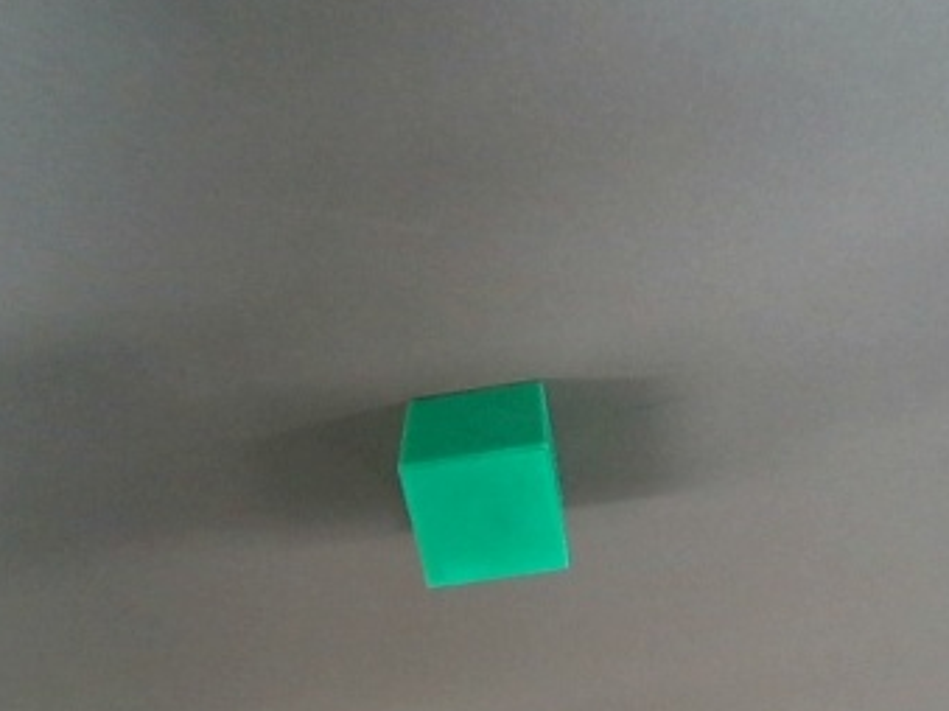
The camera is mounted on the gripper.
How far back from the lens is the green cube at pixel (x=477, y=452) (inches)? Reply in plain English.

The z-distance from the camera to the green cube at pixel (x=477, y=452) is 9.7 inches.

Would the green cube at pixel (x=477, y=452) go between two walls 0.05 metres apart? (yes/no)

Yes.

